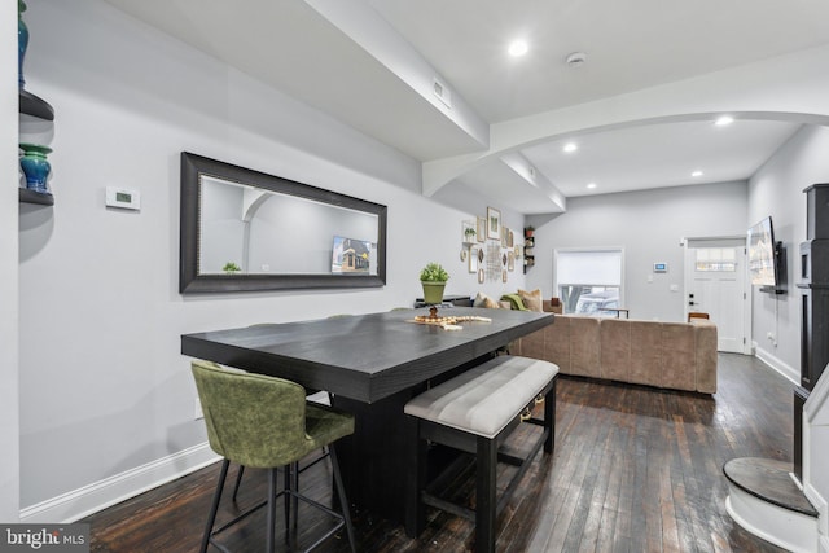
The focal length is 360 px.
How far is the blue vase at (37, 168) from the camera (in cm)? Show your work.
Edges: (35, 144), (34, 191)
True size ≈ 20.0 cm
Apparent size = √((35 - 34)² + (191 - 144)²) = 47 px
Distance = focal length × true size / apparent size = 360 × 20.0 / 47 = 153.2 cm
